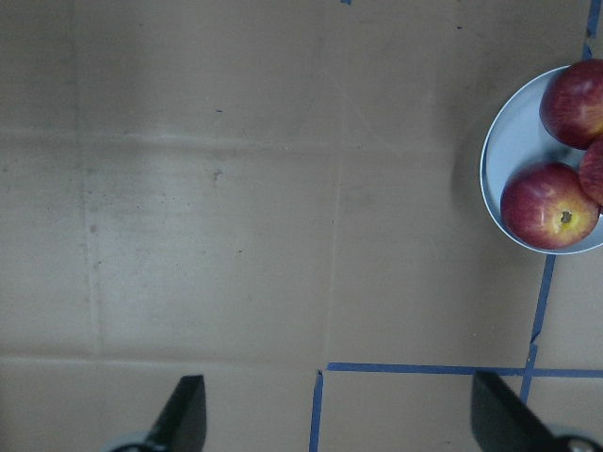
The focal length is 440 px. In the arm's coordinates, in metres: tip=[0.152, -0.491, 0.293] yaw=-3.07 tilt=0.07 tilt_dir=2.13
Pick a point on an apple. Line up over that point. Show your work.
Apple: at (547, 211)
Spot straight below the gripper: (307, 236)
Gap right in the image ≈ 0.211 m
Gap up in the image ≈ 0.029 m
Image right, in the arm's axes = (cos(yaw), sin(yaw)) = (cos(-3.07), sin(-3.07)) = (-0.997, -0.072)
Image up, in the arm's axes = (-sin(yaw), cos(yaw)) = (0.072, -0.997)
Move = gap right × image right + gap up × image up = 0.211 × (-0.997, -0.072) + 0.029 × (0.072, -0.997) = (-0.208, -0.044) m
New position = tip + move = (0.152, -0.491) + (-0.208, -0.044) = (-0.056, -0.535) m
Distance to move = √((-0.208)² + (-0.044)²) = 0.213 m
Lined up already (within 0.02 m)? 0.213 ≥ 0.02, so no
